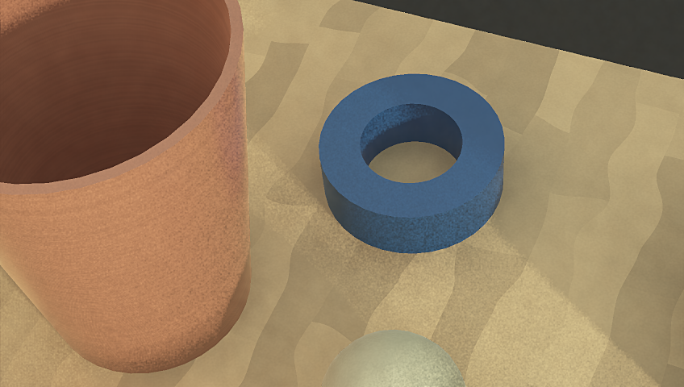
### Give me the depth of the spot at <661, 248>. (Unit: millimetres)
Approximately 373 millimetres

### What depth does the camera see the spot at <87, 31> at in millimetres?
Approximately 343 millimetres

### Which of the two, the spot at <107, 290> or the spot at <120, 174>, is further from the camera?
The spot at <107, 290>

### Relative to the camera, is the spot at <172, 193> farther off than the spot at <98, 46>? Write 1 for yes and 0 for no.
0

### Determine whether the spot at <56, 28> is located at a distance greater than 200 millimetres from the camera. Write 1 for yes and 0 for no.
1

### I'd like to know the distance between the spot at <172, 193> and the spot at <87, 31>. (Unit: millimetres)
Approximately 78 millimetres

